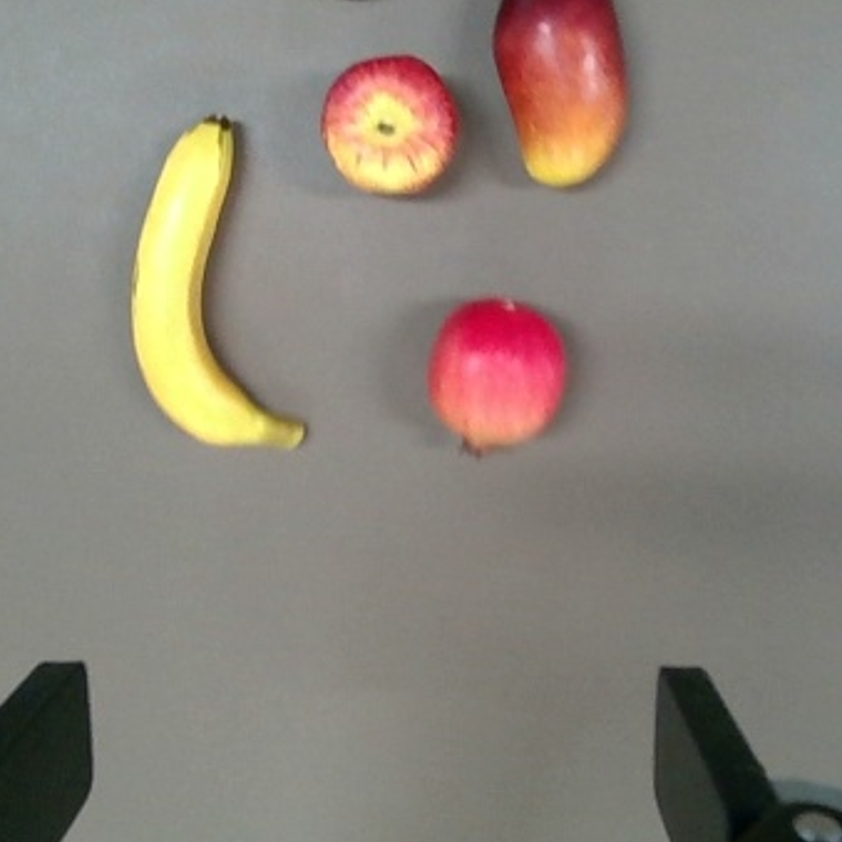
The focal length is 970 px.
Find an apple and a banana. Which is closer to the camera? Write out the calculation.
Apple: pixel (388, 120), depth ≈ 48.7 cm
Banana: pixel (202, 398), depth ≈ 54.4 cm
Depths: 48.7 < 54.4
Closer: apple
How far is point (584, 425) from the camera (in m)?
0.57
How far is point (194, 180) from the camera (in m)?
0.53
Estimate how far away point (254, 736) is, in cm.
61.1
